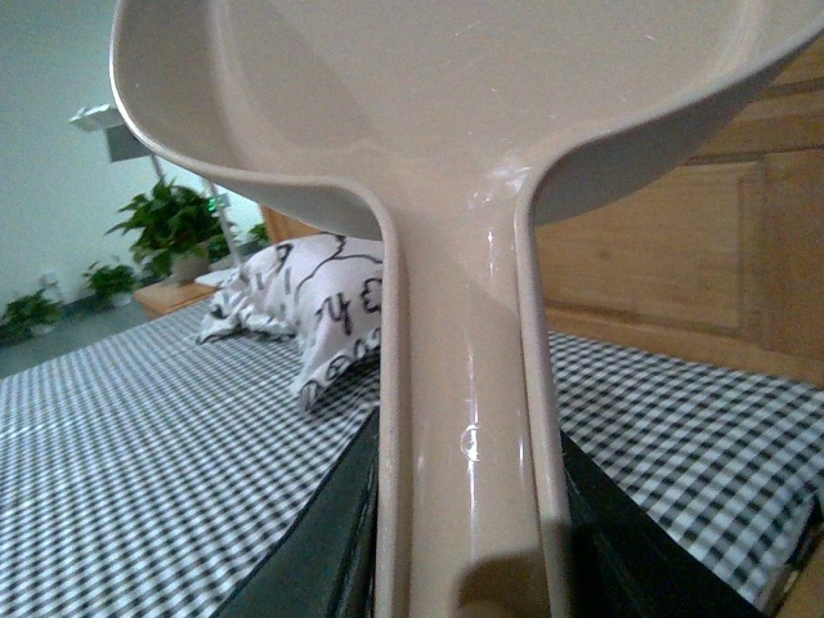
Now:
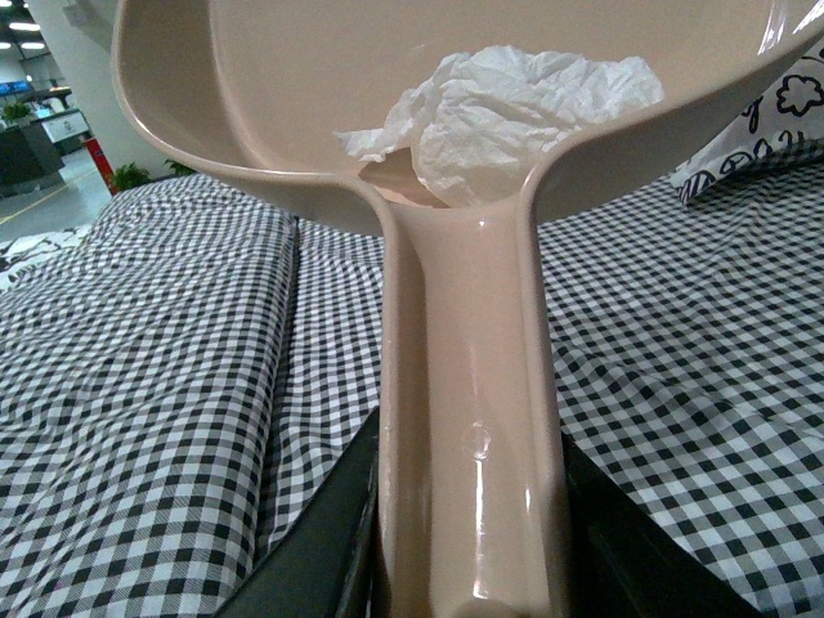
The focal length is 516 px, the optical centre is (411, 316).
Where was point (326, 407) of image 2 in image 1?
hidden
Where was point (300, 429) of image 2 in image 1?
hidden
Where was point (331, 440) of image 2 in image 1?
hidden
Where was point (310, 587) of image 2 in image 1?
on the gripper
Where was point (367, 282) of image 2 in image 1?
hidden
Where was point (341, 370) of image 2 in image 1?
hidden
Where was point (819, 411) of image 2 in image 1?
out of view
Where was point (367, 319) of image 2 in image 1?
hidden
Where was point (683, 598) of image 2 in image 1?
on the gripper
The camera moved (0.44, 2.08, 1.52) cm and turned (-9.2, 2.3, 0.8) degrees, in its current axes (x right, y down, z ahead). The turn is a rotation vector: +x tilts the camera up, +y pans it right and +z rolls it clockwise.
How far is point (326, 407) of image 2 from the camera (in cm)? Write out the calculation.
Same point in image 1: hidden, so can't triangulate
Depth by eye ≈ 56.2 cm
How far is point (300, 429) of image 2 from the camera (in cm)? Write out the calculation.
Same point in image 1: hidden, so can't triangulate
Depth by eye ≈ 52.3 cm
